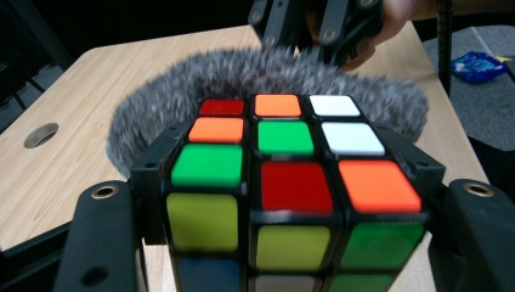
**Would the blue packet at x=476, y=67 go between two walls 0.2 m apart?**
Yes.

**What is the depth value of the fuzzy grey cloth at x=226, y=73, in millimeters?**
Roughly 110 mm.

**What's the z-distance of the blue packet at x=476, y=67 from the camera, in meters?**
Roughly 1.154 m.

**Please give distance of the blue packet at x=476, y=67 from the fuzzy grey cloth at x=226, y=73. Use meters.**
Roughly 1.467 m.

